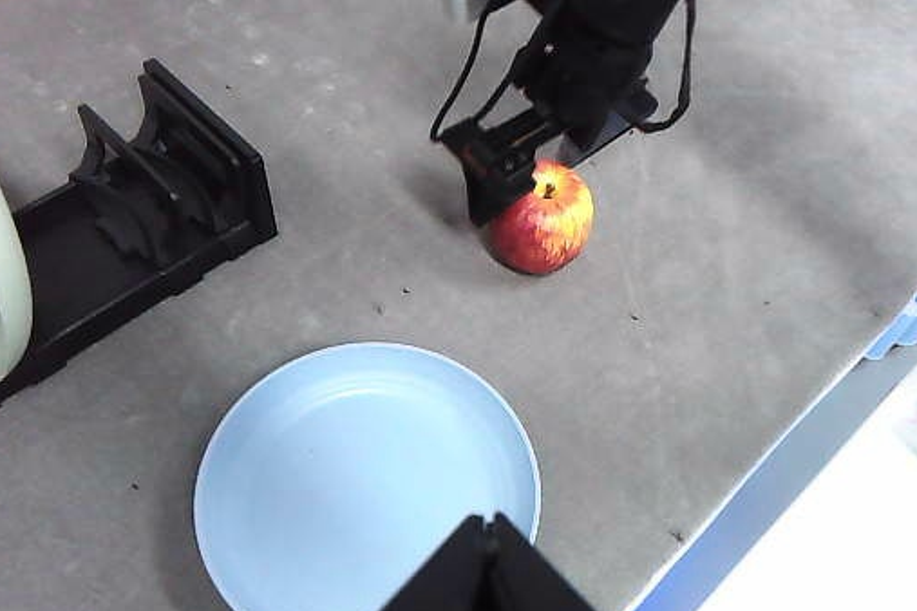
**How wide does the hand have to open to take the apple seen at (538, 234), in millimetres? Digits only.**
77

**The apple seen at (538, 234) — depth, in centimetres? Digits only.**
56.2

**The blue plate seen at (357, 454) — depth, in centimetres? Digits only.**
51.0

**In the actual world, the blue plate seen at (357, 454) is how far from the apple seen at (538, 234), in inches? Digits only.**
7.6

